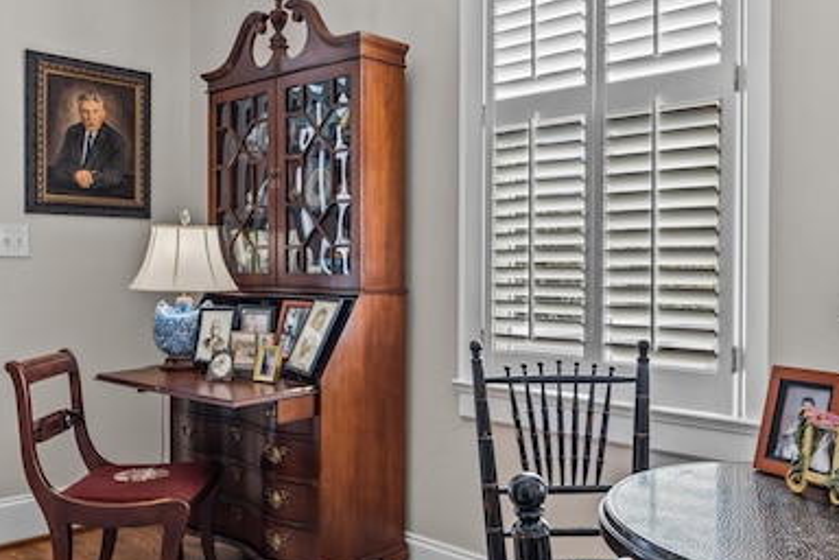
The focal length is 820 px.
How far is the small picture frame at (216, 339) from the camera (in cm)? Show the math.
Edge pixels: (213, 306), (206, 364)
Actual size ≈ 21.8 cm
Apparent size = √((213 − 206)² + (364 − 306)²) = 58 px
Distance = focal length × actual size ÷ apparent size = 820 × 21.8 ÷ 58 = 308.2 cm
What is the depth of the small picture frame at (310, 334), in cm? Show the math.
Edge pixels: (329, 300), (295, 376)
Actual size ≈ 27.3 cm
Apparent size = √((329 − 295)² + (376 − 300)²) = 83 px
Distance = focal length × actual size ÷ apparent size = 820 × 27.3 ÷ 83 = 269.7 cm
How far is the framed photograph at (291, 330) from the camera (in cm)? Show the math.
Edge pixels: (307, 299), (282, 357)
Actual size ≈ 21.8 cm
Apparent size = √((307 − 282)² + (357 − 299)²) = 63 px
Distance = focal length × actual size ÷ apparent size = 820 × 21.8 ÷ 63 = 283.7 cm
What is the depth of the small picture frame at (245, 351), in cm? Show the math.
Edge pixels: (246, 330), (242, 376)
Actual size ≈ 16.1 cm
Apparent size = √((246 − 242)² + (376 − 330)²) = 46 px
Distance = focal length × actual size ÷ apparent size = 820 × 16.1 ÷ 46 = 287.0 cm
